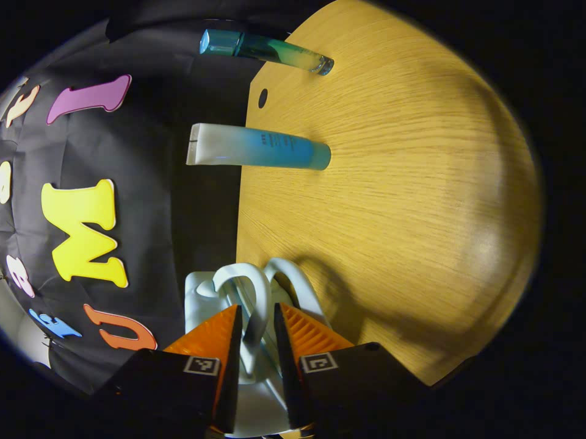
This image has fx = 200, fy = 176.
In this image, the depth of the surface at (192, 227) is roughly 45.1 cm.
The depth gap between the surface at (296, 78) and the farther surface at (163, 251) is 20.1 cm.
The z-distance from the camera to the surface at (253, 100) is 41.3 cm.
